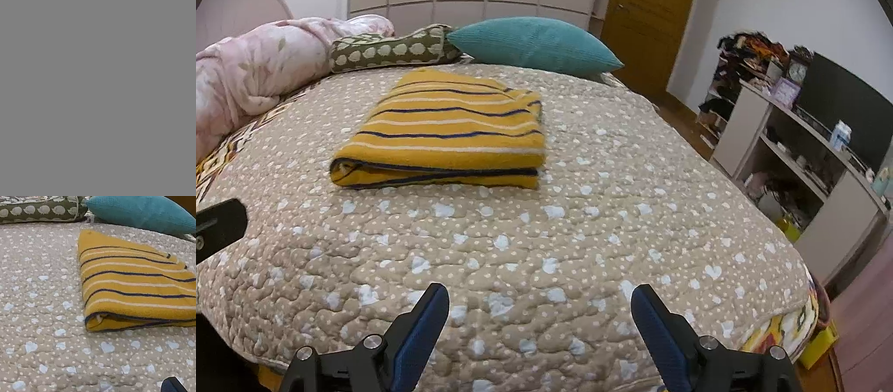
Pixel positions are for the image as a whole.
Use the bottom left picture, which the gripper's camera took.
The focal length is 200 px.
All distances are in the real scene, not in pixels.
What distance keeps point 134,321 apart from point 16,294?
199mm

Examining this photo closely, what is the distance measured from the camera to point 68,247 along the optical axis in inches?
19.51

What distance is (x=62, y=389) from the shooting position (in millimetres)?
185

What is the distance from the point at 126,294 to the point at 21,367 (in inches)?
6.50

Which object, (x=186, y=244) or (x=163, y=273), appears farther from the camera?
(x=186, y=244)

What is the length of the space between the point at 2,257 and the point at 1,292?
155 millimetres

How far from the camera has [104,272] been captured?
0.30 m

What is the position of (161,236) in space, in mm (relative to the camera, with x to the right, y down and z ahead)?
(205, -190, 594)

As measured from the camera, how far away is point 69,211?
0.63m

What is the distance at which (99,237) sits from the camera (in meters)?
0.41

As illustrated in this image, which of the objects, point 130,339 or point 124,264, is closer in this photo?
point 130,339

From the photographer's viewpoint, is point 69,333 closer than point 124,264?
Yes

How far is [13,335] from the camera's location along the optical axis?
0.785 ft

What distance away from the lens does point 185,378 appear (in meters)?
0.21

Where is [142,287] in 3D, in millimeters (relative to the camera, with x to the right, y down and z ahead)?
(66, -11, 286)

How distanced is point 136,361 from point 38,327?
13.9 cm

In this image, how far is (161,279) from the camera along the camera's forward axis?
0.30m

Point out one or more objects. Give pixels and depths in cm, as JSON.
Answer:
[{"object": "quilt", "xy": [22, 337], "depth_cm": 23.7}, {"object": "bolster", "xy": [32, 209], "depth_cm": 62.5}, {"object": "cushion", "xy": [144, 209], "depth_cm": 61.6}]
